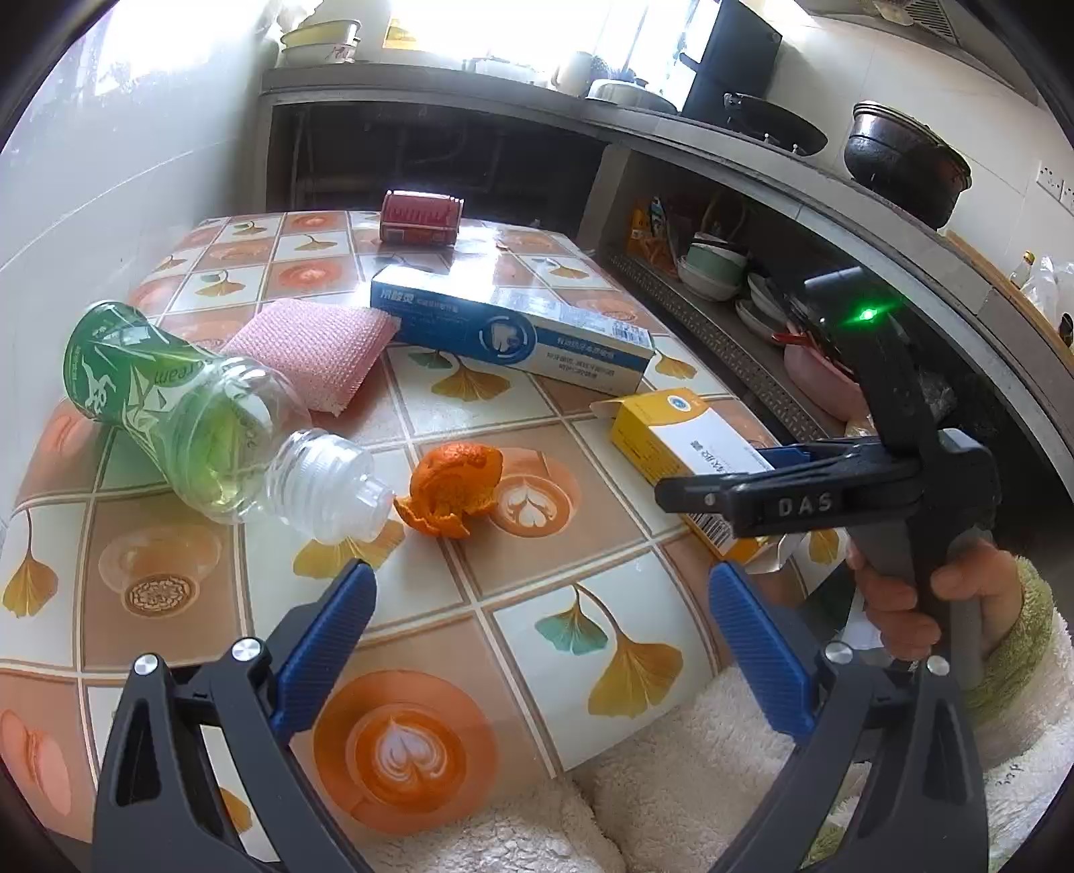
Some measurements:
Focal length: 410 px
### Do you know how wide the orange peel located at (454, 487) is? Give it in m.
0.038 metres

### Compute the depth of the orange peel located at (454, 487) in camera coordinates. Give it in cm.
Roughly 17.7 centimetres.

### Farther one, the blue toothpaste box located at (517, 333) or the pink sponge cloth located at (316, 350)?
My answer is the blue toothpaste box.

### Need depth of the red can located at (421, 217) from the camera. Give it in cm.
Approximately 38.8 centimetres.

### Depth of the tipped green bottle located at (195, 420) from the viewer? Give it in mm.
The tipped green bottle located at (195, 420) sits about 110 millimetres away.

